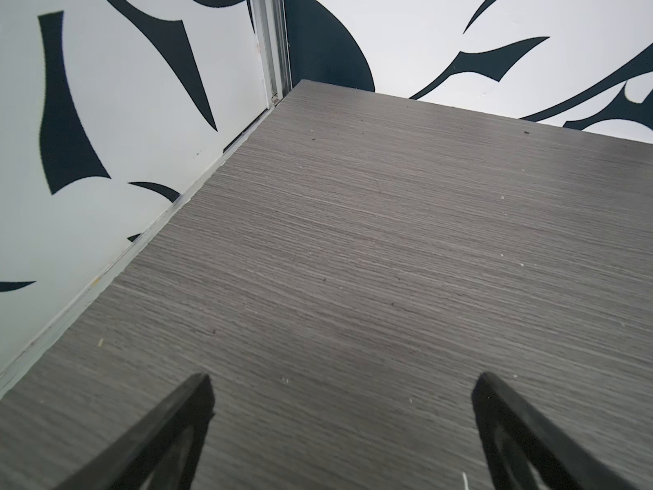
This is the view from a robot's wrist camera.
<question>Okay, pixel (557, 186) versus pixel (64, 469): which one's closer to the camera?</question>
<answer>Pixel (64, 469) is closest.</answer>
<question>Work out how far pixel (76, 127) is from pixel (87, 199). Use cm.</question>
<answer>5.5 cm</answer>
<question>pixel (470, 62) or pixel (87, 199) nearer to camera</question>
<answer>Pixel (87, 199) is closer to the camera.</answer>
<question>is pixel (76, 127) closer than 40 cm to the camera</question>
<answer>Yes</answer>
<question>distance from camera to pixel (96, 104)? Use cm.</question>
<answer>23.0 cm or so.</answer>
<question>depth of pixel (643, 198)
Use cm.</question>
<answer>Around 24.9 cm.</answer>
